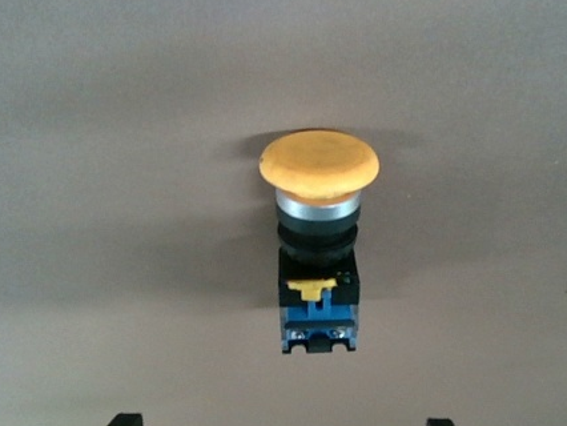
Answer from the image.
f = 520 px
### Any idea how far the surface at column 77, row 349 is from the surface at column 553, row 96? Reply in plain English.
Straight-line distance, the surface at column 77, row 349 to the surface at column 553, row 96: 22.8 centimeters.

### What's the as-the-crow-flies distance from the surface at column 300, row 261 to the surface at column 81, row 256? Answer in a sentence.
The actual distance between the surface at column 300, row 261 and the surface at column 81, row 256 is close to 9.5 centimeters.

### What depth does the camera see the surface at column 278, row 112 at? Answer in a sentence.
The surface at column 278, row 112 has a depth from the camera of 18.1 centimeters.

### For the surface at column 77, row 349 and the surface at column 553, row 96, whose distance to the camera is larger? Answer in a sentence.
Depth comparison of the surface at column 77, row 349 and the surface at column 553, row 96: the farther is the surface at column 77, row 349.

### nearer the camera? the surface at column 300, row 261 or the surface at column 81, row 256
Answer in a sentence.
The surface at column 300, row 261 and the surface at column 81, row 256 differ in depth, and the closer of them is the surface at column 300, row 261.

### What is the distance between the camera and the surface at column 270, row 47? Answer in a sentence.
The surface at column 270, row 47 lies at roughly 16.9 centimeters from the camera.

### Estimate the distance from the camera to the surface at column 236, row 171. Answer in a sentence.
The camera sees the surface at column 236, row 171 at a depth of 19.4 centimeters.

